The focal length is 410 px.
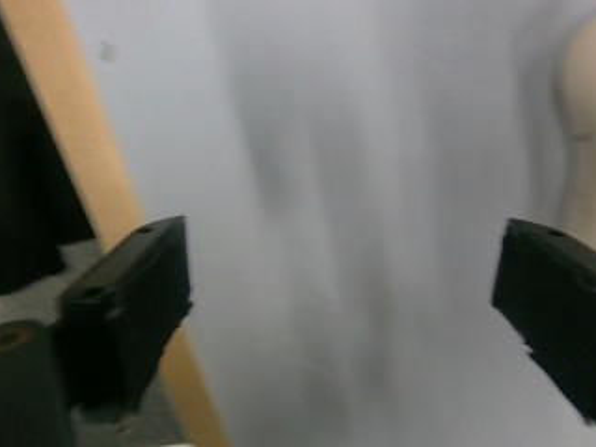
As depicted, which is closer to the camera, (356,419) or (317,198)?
(317,198)

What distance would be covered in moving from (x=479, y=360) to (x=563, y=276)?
0.121 m

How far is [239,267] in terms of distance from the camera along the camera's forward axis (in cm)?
16.7

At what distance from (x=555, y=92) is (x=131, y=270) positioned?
5.83 inches

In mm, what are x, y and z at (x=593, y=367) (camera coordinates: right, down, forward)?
(51, 25, 69)

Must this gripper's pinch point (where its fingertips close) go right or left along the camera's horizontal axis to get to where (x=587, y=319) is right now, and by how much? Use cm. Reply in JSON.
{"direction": "right", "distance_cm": 4.1}

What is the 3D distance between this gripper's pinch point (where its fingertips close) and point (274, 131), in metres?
0.056

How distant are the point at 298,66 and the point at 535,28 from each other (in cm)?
8.0

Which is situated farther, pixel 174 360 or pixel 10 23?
pixel 174 360

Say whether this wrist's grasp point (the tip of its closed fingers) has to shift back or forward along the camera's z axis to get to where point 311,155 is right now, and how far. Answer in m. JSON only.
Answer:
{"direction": "forward", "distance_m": 0.038}

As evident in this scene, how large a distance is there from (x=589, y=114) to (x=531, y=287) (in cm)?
6.7

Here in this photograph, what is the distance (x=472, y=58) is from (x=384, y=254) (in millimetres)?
78

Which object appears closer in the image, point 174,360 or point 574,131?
point 574,131

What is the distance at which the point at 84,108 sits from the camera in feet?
0.481

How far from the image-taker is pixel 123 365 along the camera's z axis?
67 mm

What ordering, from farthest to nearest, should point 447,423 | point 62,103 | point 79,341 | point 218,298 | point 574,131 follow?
point 447,423
point 218,298
point 62,103
point 574,131
point 79,341

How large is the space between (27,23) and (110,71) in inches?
1.22

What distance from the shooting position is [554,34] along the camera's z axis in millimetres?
133

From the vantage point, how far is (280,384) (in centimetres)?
18.8

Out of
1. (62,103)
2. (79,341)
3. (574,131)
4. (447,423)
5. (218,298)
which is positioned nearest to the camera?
(79,341)

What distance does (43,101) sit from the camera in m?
0.146

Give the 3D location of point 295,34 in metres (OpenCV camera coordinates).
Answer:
(-0.001, -0.063, 0.135)

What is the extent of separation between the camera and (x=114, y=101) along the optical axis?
0.474ft

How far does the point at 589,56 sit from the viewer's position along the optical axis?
115 millimetres

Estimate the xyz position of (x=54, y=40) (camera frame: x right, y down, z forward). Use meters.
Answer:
(-0.083, -0.063, 0.138)

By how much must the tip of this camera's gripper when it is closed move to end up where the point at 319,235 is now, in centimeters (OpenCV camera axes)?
(-0.1, -0.2, 4.9)

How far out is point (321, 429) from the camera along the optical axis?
7.79 inches
